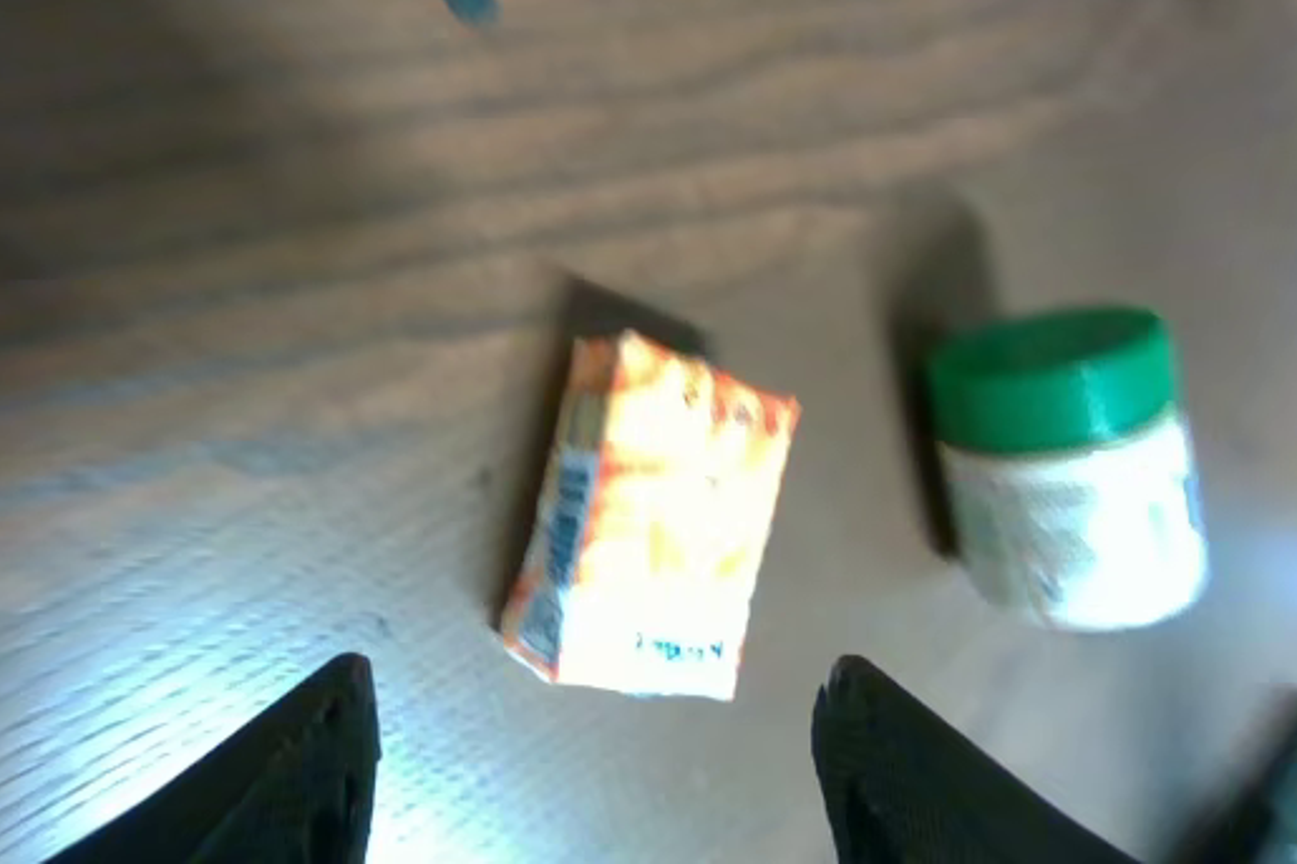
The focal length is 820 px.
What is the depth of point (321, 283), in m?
0.16
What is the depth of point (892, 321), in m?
0.27
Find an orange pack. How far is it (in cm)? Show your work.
Pixel: (630, 595)
Edges: (610, 689), (688, 358)
Size in the image = √((688 - 610)² + (689 - 358)²) = 340 px
True size ≈ 7.3 cm
Depth = focal length × true size / size in the image = 820 × 7.3 / 340 = 17.6 cm
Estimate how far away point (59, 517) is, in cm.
14.0
